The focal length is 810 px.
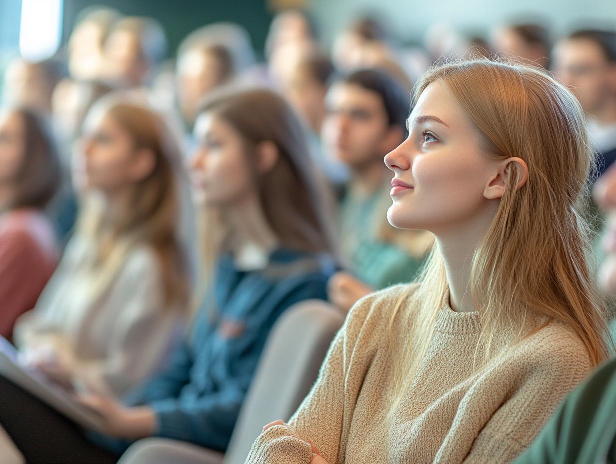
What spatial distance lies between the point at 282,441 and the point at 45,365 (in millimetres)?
949

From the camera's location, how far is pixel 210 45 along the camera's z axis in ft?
15.5

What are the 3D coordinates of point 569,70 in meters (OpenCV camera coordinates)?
(0.97, -0.60, 3.00)

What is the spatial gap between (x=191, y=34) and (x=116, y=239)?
19.9 ft

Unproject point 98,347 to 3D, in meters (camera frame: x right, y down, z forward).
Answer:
(-0.59, 0.33, 2.29)

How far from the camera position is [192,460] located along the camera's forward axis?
165 centimetres

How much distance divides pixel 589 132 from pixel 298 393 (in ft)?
2.20

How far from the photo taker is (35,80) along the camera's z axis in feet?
15.2

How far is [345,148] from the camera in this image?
99.3 inches

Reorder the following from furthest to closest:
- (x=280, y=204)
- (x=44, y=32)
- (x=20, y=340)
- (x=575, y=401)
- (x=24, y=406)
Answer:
1. (x=44, y=32)
2. (x=20, y=340)
3. (x=280, y=204)
4. (x=24, y=406)
5. (x=575, y=401)

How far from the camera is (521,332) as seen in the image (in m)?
1.03

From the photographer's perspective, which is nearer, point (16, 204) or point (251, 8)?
point (16, 204)

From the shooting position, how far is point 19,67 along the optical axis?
4656 millimetres

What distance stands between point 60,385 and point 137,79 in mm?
3626

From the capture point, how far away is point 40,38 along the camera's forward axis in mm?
7629

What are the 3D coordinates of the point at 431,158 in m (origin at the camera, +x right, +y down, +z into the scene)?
(0.16, -0.10, 1.07)

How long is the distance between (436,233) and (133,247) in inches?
56.0

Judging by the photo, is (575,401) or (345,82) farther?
(345,82)

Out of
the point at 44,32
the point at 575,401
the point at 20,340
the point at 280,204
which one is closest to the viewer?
the point at 575,401

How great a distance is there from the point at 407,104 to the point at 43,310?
4.25ft

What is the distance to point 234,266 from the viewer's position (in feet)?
6.62

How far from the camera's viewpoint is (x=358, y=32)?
515 centimetres

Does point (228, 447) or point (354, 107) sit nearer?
point (228, 447)
